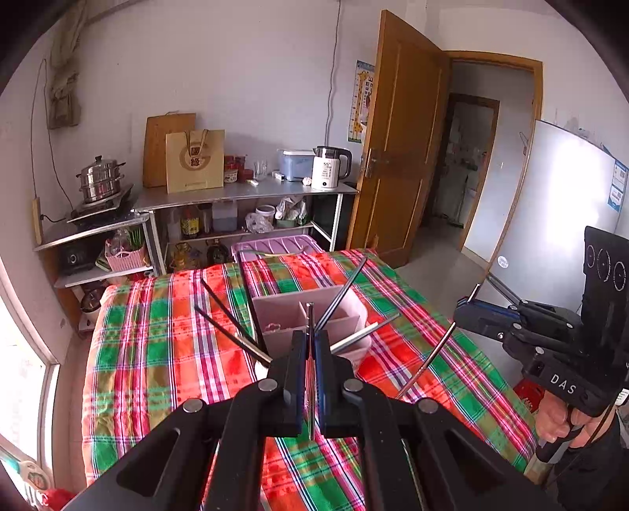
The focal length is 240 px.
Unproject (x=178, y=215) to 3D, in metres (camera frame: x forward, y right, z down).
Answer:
(1.245, -0.792, -0.351)

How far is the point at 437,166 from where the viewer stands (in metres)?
2.76

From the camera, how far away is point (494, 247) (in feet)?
7.33

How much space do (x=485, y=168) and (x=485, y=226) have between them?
27.85 inches

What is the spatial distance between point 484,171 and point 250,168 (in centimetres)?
256.2

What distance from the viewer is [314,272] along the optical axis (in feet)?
2.04

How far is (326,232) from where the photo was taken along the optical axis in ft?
5.15

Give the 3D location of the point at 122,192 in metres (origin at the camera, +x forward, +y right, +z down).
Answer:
(0.915, -0.987, -0.434)

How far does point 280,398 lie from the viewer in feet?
0.25

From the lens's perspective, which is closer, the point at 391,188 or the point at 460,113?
the point at 391,188

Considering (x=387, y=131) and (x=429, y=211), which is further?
(x=429, y=211)

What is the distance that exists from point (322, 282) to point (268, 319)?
0.920ft

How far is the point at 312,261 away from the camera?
0.67 metres

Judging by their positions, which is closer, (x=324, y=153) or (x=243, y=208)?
(x=324, y=153)

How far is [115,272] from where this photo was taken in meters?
0.93

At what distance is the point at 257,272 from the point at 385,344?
345 millimetres

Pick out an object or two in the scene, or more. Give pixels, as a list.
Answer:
- holder (318,310)
- thin chopstick (311,393)

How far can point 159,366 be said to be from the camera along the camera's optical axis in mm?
332
